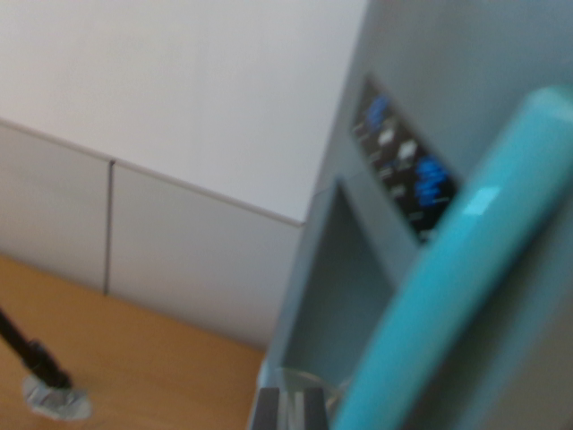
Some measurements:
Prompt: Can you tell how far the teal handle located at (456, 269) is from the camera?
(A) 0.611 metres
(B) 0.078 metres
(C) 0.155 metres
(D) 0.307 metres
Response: (C) 0.155 metres

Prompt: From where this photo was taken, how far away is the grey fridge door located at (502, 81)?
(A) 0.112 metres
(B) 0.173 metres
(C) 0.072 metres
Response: (B) 0.173 metres

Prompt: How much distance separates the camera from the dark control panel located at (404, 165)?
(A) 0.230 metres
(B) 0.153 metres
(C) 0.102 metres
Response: (A) 0.230 metres

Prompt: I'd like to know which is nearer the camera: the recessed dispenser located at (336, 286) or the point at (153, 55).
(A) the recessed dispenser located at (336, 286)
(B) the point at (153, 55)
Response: (A) the recessed dispenser located at (336, 286)

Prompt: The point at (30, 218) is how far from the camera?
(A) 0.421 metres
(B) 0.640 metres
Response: (B) 0.640 metres

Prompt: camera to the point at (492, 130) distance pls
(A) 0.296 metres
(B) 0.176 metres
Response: (B) 0.176 metres

